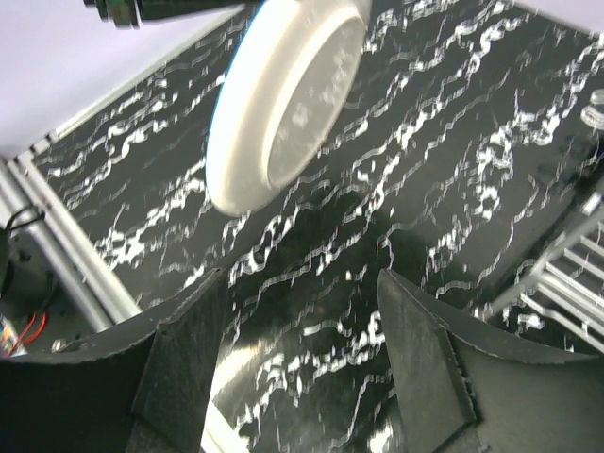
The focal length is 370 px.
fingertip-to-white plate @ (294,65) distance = 5.2 inches
